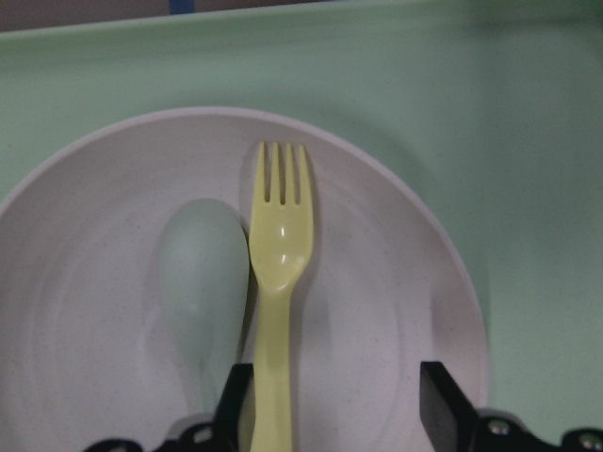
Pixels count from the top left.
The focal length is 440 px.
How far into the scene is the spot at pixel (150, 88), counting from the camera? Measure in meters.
0.17 meters.

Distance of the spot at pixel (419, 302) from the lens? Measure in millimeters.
177 millimeters.

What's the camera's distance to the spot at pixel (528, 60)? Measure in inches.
7 inches.

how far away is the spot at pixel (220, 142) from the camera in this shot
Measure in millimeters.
163 millimeters.

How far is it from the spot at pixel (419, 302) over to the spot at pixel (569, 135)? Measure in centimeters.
9 centimeters.

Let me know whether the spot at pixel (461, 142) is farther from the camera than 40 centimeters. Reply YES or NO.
NO.

